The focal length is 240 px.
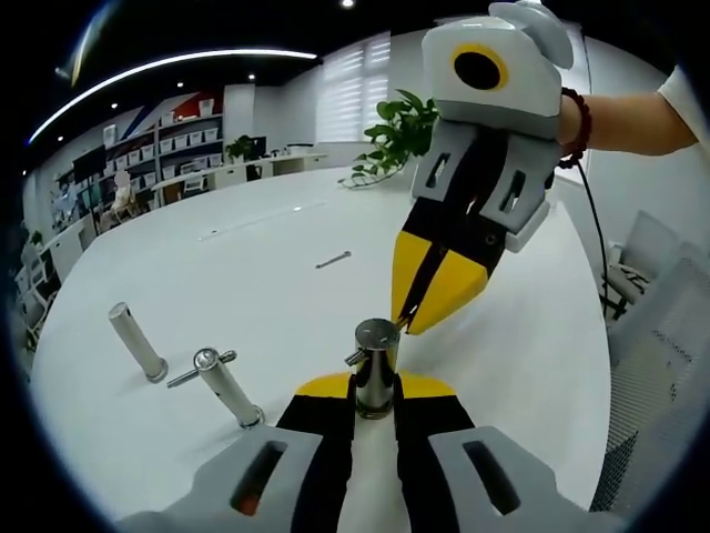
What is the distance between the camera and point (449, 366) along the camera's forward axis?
154mm

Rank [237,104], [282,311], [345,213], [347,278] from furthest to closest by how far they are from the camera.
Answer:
[237,104]
[345,213]
[347,278]
[282,311]

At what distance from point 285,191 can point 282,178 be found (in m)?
0.33

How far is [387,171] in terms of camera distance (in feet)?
2.39

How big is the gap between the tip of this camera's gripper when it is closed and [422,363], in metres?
0.05

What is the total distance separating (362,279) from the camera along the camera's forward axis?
251 millimetres

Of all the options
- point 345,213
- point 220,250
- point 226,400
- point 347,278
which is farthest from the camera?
point 345,213

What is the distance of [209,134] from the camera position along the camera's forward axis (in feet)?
10.80

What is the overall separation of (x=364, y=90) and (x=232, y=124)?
299.9 cm

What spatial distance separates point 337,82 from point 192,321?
13.638 feet

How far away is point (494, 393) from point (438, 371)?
4.5 centimetres

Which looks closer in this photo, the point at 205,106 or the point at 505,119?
the point at 505,119

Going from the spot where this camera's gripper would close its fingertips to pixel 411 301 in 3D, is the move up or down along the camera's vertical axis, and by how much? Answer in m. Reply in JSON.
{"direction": "up", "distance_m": 0.043}

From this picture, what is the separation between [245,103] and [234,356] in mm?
5674

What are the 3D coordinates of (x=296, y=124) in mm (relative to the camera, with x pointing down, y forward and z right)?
(-2967, 3946, -1519)

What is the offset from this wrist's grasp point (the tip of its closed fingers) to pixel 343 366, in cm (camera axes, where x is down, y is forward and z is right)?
(0.9, 3.8, -2.3)

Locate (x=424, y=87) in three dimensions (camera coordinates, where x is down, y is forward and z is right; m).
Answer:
(-2.122, 2.056, 0.614)

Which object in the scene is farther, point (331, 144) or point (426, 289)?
point (331, 144)

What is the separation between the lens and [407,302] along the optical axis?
116 mm

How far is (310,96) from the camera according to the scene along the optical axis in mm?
3429

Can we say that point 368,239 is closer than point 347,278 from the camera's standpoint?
No

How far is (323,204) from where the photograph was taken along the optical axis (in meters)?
0.51

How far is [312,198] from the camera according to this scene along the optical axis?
0.56 meters

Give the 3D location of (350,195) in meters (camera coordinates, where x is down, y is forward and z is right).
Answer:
(-0.194, 0.589, -0.055)

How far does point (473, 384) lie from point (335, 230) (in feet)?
0.99

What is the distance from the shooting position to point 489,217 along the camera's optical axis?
100 mm

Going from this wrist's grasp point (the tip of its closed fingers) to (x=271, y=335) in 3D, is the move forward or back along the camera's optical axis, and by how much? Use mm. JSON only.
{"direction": "forward", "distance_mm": 57}
